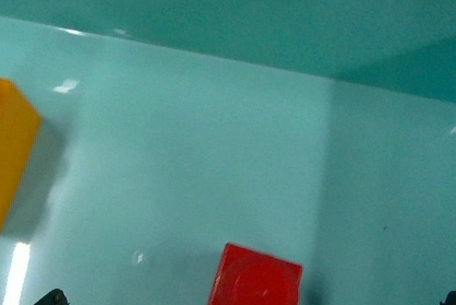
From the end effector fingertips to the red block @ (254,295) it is 4.2 centimeters.
